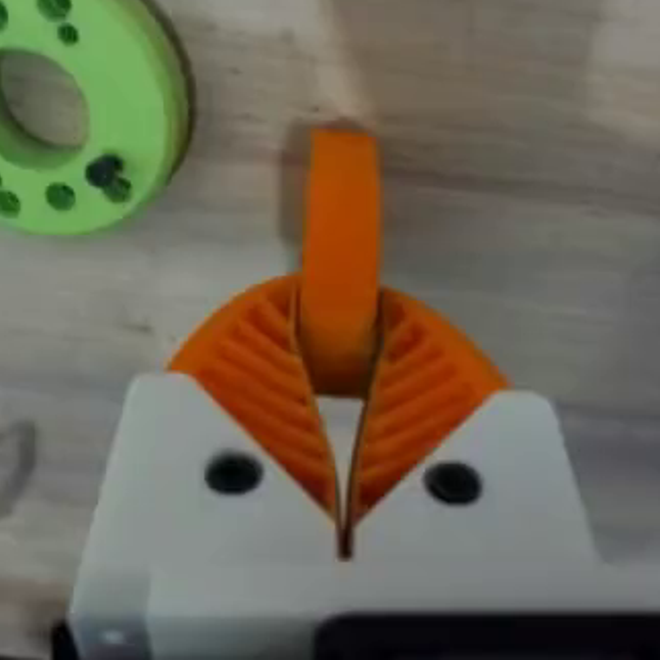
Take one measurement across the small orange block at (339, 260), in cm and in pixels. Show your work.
True size ≈ 2.0 cm
Edges: (304, 259), (381, 263)
Apparent size = √((381 - 304)² + (263 - 259)²) = 77 px
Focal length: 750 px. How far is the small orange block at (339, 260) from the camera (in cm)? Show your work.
Distance from the camera = focal length · true size / apparent size = 750 · 2.0 / 77 = 19.5 cm
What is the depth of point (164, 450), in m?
0.15
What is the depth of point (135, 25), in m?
0.21
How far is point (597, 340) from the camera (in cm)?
27.7
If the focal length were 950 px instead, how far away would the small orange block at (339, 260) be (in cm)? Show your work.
Distance from the camera = focal length · true size / apparent size = 950 · 2.0 / 77 = 24.7 cm
